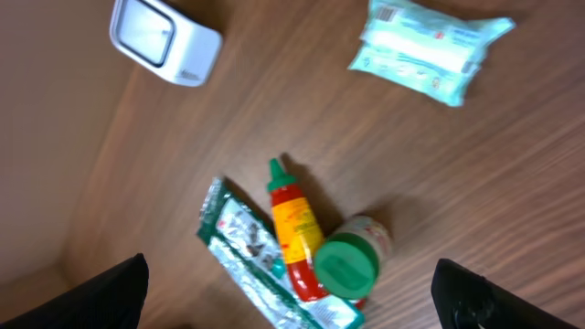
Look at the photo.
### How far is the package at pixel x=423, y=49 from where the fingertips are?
About 25.8 cm

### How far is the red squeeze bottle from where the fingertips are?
About 26.8 cm

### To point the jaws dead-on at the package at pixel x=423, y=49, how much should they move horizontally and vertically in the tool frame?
Right: 12.2 cm, up: 5.4 cm

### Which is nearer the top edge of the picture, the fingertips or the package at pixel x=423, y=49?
The package at pixel x=423, y=49

